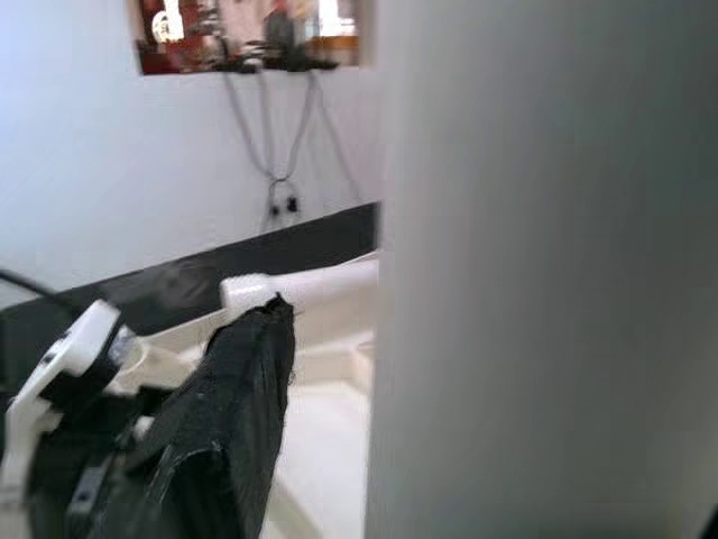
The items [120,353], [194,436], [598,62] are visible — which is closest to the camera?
[598,62]

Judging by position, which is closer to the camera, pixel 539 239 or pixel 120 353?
pixel 539 239

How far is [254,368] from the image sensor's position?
0.076 metres

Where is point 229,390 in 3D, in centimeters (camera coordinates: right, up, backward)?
(-1.9, -1.9, -7.0)

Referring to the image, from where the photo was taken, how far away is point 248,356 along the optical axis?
3.03 inches

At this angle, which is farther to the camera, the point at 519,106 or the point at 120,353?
the point at 120,353

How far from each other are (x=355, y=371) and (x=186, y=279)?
28.1 cm

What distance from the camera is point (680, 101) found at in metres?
0.032

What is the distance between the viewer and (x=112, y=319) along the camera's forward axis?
23.5cm

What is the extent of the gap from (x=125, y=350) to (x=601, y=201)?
25.0 centimetres

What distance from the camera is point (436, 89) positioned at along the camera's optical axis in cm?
3.7

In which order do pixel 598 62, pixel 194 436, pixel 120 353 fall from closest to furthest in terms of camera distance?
pixel 598 62 → pixel 194 436 → pixel 120 353

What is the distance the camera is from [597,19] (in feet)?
0.107

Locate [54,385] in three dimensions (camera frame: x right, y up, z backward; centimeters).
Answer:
(-13.4, -5.4, -20.2)

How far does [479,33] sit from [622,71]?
0.011m

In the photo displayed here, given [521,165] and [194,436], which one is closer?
[521,165]

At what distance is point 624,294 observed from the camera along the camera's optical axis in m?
0.038

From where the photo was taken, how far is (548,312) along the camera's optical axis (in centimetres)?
4.1

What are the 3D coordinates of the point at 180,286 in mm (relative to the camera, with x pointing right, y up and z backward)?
(-215, -28, -555)

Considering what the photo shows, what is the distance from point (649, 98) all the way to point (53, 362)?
235mm

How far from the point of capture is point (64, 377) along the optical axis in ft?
0.668
